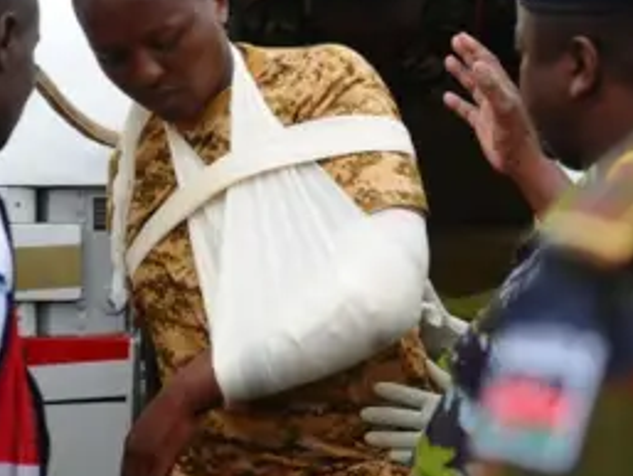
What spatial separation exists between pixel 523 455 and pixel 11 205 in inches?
135

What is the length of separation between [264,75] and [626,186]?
2666mm

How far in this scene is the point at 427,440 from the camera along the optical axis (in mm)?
2609

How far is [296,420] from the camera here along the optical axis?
3.60 m

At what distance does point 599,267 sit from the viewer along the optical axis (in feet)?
3.31

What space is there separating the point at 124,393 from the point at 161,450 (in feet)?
2.95

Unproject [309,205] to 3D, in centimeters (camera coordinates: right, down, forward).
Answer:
(-1, -5, 356)

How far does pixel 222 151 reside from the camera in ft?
11.9

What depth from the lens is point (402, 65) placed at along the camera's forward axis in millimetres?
4978

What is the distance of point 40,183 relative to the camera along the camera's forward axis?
4360 millimetres

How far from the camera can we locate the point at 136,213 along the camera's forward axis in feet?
12.3

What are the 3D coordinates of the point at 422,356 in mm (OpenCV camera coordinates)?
(191, 213, 3737)

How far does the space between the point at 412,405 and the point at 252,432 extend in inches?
11.2

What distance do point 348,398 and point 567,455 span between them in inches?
104

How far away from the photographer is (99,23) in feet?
11.4

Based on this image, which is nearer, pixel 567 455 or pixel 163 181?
pixel 567 455

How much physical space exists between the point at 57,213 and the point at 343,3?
0.79 meters

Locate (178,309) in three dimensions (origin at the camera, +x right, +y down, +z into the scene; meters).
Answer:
(-0.24, 0.13, 3.65)

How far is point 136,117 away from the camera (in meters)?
3.76
